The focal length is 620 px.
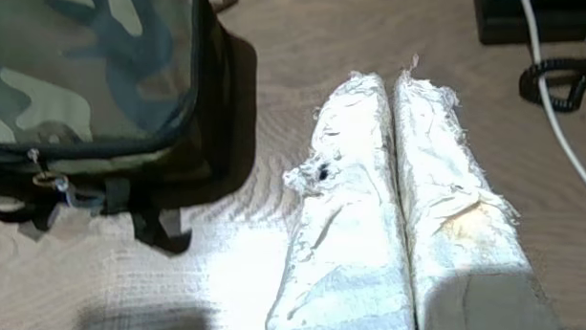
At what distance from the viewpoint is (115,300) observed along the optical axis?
2.280 feet

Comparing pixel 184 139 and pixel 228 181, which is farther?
pixel 228 181

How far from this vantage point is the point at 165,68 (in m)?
0.58

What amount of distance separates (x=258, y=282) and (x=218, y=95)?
208 millimetres

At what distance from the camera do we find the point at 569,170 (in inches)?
26.81

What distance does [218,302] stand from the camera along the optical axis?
2.241 ft

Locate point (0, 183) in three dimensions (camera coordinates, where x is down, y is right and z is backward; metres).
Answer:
(0.017, -0.287, -0.631)

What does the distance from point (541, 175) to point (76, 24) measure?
51.4 centimetres

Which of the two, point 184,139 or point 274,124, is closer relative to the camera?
point 184,139

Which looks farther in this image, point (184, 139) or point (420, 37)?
point (420, 37)

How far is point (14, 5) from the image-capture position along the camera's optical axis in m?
0.61

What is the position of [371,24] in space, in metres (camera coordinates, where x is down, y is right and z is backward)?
(-0.175, 0.098, -0.759)

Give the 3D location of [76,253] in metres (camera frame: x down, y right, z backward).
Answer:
(0.099, -0.240, -0.715)

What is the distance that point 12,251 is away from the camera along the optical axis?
0.72m

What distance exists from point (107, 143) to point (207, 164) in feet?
0.40

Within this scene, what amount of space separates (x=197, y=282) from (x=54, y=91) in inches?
9.92

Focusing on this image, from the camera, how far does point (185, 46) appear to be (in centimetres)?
58.7

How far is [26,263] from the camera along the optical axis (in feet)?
2.36

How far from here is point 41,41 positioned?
1.957 ft

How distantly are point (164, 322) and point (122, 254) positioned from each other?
9.1 cm

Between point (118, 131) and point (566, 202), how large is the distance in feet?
1.57
